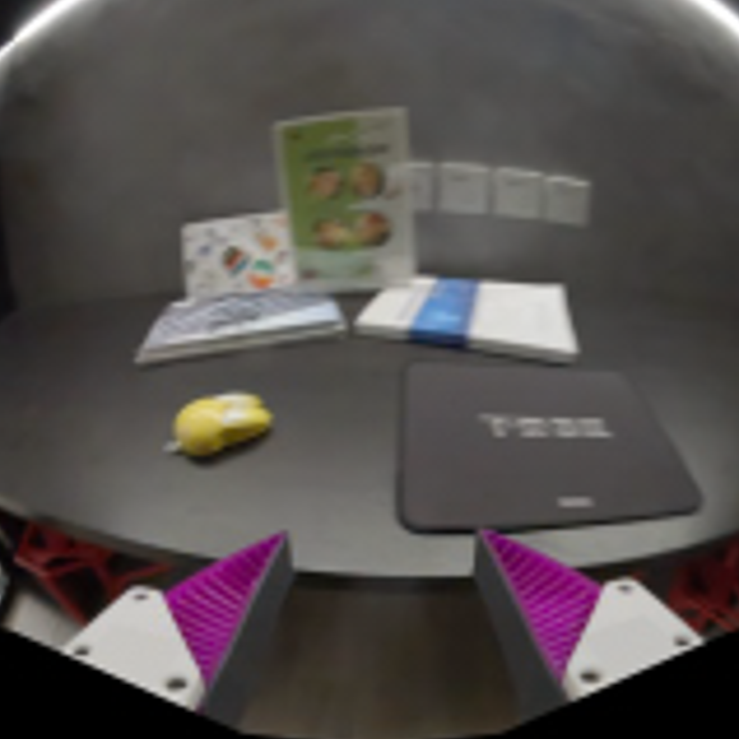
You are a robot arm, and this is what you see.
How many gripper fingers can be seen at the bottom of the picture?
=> There are two gripper fingers.
Compute the depth of pixel 388,536 in camera coordinates. (in centimetres)
=> 27.7 centimetres.
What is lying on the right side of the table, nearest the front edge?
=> It is a black rectangular mat with pale lettering on it.
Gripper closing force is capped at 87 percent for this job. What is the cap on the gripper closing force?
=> 87 percent
Of the yellow mouse located at 220,425 and the flat booklet located at 239,318, which has the smaller depth?
=> The yellow mouse.
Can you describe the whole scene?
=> A dark table stands against a grey wall, with a small yellow object, a black mat, booklets and upright printed cards on it. White square plates are mounted on the wall, and two gripper fingers with purple ridged inner faces reach in from the bottom.
